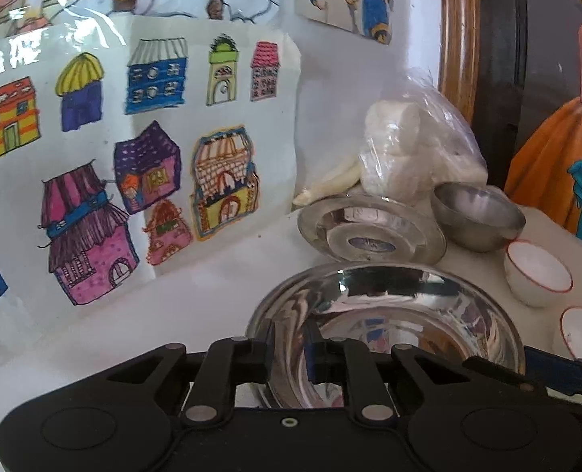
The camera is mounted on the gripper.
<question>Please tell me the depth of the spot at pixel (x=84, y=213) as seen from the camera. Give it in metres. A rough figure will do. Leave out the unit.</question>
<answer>0.19</answer>
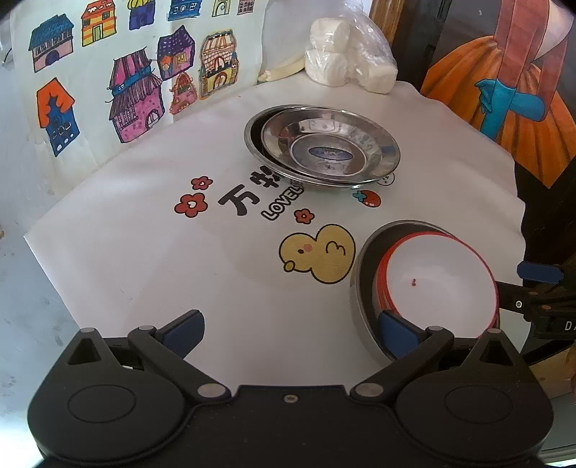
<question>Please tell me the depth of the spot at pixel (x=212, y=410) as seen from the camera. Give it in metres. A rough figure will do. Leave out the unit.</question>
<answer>0.05</answer>
